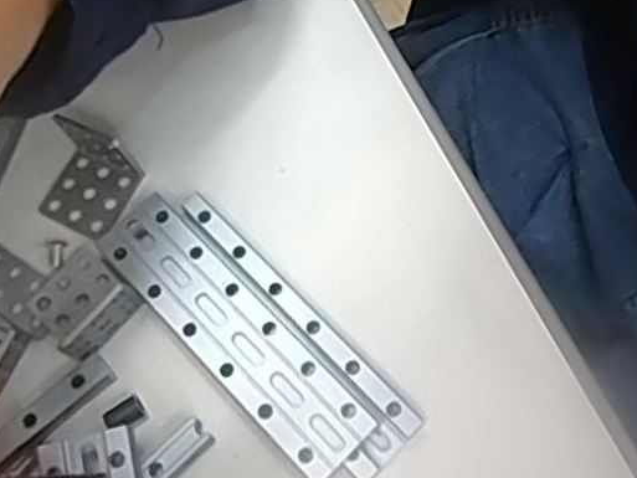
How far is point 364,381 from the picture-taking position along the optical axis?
24.0 centimetres

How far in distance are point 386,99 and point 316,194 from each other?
0.040 m

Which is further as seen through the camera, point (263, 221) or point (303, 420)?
point (263, 221)

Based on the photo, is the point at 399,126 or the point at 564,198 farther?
the point at 564,198

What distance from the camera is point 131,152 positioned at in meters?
0.276

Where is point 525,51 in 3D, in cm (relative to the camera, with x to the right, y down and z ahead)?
(11.2, -10.1, 44.6)

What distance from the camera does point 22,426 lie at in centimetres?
24.6

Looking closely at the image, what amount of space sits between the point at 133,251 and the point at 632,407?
250 millimetres

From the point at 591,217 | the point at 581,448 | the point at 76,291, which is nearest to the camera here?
the point at 581,448

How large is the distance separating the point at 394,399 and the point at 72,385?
0.090 metres

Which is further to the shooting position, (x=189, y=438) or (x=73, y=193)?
(x=73, y=193)

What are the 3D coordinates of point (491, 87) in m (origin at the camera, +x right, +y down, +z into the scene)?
(0.091, -0.080, 0.439)

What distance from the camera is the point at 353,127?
0.273 meters

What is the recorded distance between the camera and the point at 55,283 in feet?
0.860

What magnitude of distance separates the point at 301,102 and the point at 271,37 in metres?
0.027

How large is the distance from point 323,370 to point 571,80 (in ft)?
0.825

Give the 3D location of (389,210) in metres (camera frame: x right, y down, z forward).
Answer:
(0.022, -0.009, 0.260)

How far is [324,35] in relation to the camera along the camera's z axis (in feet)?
0.940

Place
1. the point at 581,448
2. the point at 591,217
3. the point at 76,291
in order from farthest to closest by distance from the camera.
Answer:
the point at 591,217
the point at 76,291
the point at 581,448

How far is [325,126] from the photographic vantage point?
0.901 feet

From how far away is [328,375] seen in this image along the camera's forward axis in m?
0.239

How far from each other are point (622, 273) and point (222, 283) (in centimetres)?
21.6

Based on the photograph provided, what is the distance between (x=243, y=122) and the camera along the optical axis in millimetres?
278
